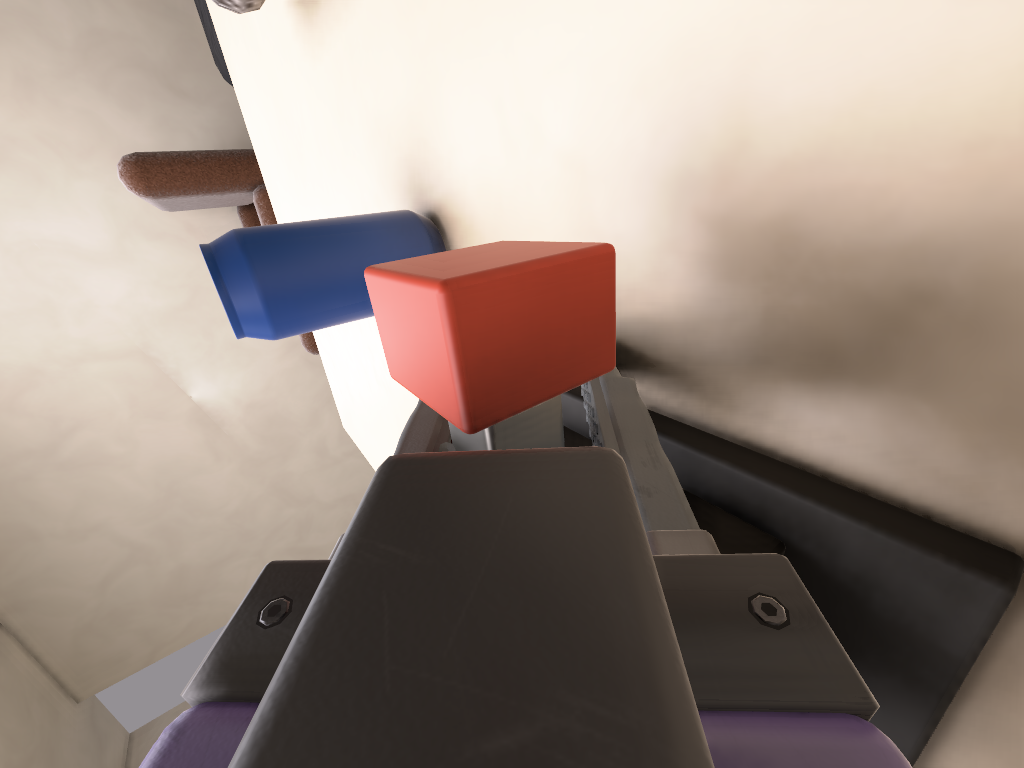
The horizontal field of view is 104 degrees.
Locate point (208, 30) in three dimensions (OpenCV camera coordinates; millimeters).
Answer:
(-1463, -1704, 1950)

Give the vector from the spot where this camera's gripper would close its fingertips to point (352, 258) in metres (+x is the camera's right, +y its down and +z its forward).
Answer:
(-0.091, -0.054, 0.044)

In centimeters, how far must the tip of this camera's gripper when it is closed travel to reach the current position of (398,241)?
11.3

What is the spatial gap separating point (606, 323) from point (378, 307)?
0.049 metres

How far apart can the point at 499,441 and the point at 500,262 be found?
0.124ft

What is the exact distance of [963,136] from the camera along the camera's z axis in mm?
73

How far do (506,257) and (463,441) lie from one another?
46 mm

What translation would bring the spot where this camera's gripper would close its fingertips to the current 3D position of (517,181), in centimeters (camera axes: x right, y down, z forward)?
(-0.5, -7.6, 0.7)

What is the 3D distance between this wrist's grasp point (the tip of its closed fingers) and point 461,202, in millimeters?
104

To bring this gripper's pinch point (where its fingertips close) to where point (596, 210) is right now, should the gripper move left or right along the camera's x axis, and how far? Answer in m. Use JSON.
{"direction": "right", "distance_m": 0.023}

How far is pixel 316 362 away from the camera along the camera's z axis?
3.452m

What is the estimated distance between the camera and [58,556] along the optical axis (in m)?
2.822

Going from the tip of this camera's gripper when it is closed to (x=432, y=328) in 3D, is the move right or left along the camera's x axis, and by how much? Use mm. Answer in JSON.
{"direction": "left", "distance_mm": 20}

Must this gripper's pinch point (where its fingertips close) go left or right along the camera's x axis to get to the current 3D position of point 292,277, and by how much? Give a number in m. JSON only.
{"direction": "left", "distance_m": 0.114}

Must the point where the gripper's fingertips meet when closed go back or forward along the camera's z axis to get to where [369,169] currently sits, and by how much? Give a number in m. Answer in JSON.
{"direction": "forward", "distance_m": 0.137}

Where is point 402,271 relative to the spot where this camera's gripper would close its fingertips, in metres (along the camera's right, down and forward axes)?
(-0.028, -0.010, -0.093)

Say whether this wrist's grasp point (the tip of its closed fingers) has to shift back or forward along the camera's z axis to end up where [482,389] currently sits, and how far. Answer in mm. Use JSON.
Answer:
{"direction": "back", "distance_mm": 98}

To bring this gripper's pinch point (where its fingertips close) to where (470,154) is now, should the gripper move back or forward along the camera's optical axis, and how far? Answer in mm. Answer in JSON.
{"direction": "forward", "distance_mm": 28}

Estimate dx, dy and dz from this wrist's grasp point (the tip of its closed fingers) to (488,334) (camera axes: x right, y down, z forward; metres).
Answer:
(-0.011, 0.003, -0.100)

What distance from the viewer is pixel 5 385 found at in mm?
2453
